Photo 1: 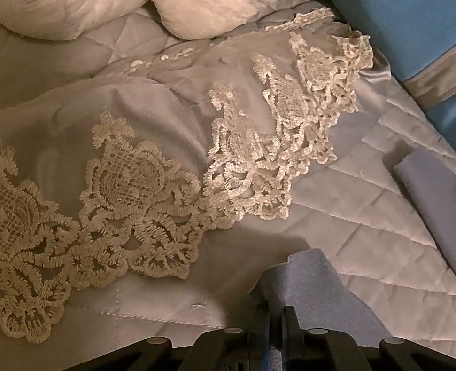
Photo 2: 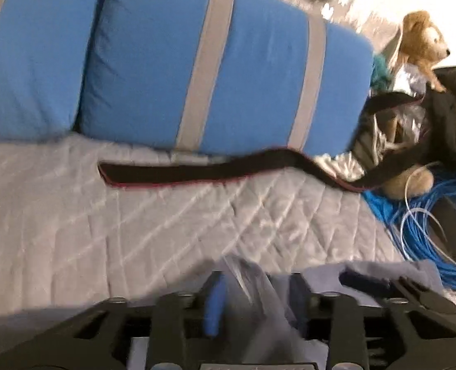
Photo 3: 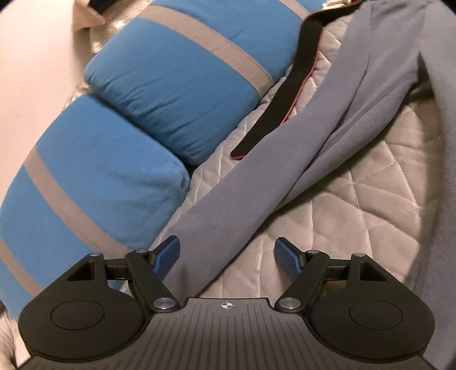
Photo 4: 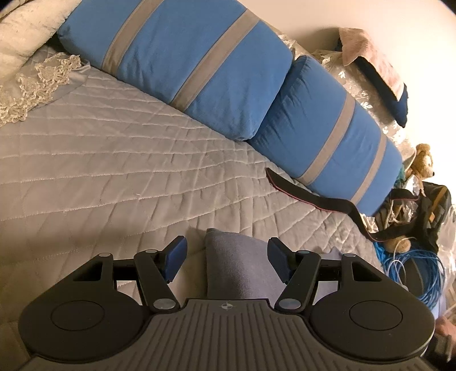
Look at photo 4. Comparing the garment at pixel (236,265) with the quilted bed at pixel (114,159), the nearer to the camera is the garment.
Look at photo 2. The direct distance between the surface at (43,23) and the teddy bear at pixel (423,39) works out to 104.8 centimeters.
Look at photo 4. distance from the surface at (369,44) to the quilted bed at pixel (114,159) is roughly 81.0 centimeters
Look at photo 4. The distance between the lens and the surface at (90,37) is 30.8 centimeters.
